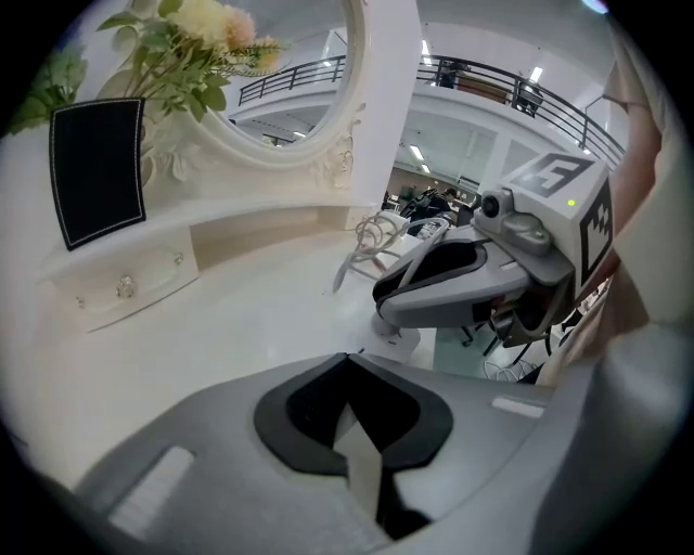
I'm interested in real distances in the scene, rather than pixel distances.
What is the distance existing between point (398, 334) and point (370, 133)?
72.1 centimetres

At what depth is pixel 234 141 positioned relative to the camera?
0.20 meters

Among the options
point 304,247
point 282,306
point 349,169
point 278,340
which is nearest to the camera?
point 278,340

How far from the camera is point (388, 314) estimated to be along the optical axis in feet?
0.38

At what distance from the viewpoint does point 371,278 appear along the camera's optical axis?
287mm

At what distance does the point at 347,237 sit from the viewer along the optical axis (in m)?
0.44

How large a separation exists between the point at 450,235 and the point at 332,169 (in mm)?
461

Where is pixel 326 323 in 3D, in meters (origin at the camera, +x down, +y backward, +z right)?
(0.055, -0.178, -0.023)

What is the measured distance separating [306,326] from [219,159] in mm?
305

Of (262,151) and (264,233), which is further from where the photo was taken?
(264,233)

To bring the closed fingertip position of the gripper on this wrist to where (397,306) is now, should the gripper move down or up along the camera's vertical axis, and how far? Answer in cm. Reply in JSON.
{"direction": "up", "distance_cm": 3.1}

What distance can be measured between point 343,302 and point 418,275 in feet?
0.35

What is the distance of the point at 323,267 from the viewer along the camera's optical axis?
0.931ft

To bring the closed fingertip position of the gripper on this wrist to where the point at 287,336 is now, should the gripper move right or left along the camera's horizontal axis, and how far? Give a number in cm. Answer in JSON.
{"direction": "left", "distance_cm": 6.8}

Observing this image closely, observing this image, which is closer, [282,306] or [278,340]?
[278,340]

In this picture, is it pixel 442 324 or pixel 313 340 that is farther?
pixel 313 340

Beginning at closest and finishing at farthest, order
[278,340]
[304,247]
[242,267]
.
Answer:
[278,340] → [242,267] → [304,247]

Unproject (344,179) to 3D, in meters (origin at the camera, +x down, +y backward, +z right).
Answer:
(-0.335, -0.525, -0.012)

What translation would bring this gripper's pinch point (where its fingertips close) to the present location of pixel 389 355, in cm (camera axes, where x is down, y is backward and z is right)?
(2.7, -4.0, 3.4)

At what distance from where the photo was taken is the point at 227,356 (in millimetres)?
118

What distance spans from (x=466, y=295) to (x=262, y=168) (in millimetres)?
382

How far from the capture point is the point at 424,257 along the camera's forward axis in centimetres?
14.5

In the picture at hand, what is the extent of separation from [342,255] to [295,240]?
4.40 inches

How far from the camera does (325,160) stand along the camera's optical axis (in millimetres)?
422

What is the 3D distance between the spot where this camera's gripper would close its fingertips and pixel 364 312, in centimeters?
9.8

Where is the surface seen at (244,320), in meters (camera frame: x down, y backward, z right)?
(0.050, -0.156, -0.111)

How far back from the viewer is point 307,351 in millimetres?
141
